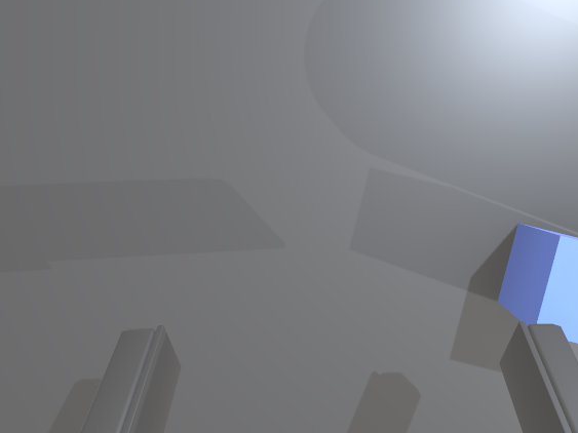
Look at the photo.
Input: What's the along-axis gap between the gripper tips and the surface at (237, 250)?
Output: ~5.3 cm
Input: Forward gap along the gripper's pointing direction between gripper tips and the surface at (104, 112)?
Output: ~8.9 cm
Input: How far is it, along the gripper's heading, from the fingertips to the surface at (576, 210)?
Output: ~5.9 cm
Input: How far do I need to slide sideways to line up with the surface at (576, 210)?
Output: 9.7 cm to the right
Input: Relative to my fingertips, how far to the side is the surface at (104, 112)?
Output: 9.5 cm to the left
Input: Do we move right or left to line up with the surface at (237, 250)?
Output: Left
